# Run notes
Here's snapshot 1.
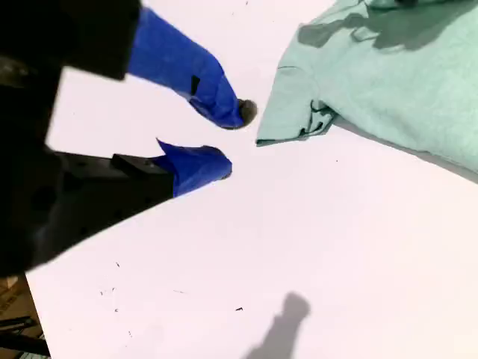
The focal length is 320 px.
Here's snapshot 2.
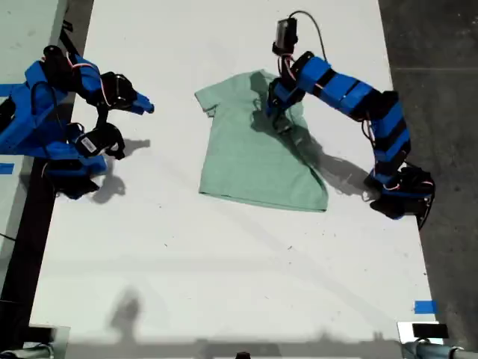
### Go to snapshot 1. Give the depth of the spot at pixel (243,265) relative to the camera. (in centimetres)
20.2 cm

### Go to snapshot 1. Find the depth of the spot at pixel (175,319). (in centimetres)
21.0 cm

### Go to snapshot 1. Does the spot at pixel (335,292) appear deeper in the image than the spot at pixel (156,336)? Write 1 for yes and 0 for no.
0

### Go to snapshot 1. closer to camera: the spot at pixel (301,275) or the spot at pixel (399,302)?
the spot at pixel (399,302)

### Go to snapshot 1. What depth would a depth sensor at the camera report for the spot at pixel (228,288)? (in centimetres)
20.0 cm

